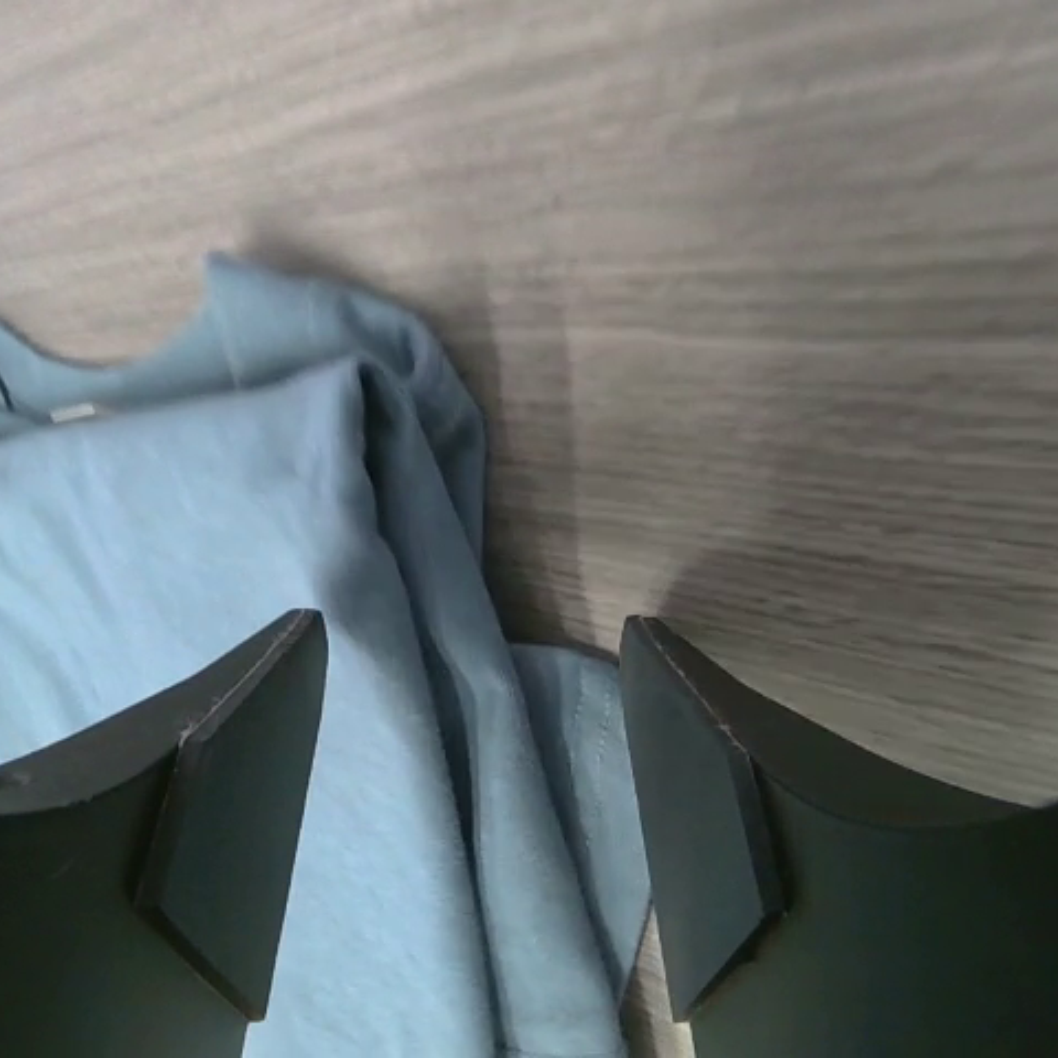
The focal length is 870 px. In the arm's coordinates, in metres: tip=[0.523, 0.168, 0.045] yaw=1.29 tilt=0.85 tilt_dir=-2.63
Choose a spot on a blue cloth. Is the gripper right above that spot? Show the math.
Blue cloth: pixel (287, 461)
Going straight down, the gripper lands at: (541, 594)
Gap right in the image ≈ -0.048 m
Gap up in the image ≈ 0.023 m
Image right, in the arm's axes = (cos(yaw), sin(yaw)) = (cos(1.29), sin(1.29)) = (0.277, 0.961)
Image up, in the arm's axes = (-sin(yaw), cos(yaw)) = (-0.961, 0.277)
Move = gap right × image right + gap up × image up = -0.048 × (0.277, 0.961) + 0.023 × (-0.961, 0.277) = (-0.035, -0.040) m
Target = tip + move = (0.523, 0.168) + (-0.035, -0.040) = (0.488, 0.128) m
Length of the move = √((-0.035)² + (-0.040)²) = 0.053 m
Lined up (within 0.02 m)? 0.053 ≥ 0.02, so no
